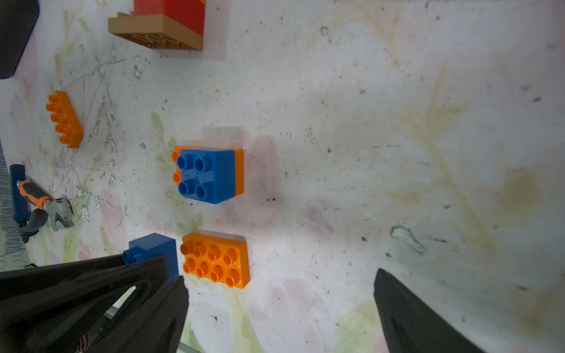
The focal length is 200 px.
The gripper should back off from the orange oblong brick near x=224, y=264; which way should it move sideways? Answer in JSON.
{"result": "right"}
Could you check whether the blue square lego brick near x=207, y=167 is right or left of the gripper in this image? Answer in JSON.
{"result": "left"}
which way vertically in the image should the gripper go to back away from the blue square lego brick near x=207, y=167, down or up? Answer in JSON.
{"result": "down"}
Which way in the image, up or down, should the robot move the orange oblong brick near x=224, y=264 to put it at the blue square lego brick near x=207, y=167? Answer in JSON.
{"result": "up"}
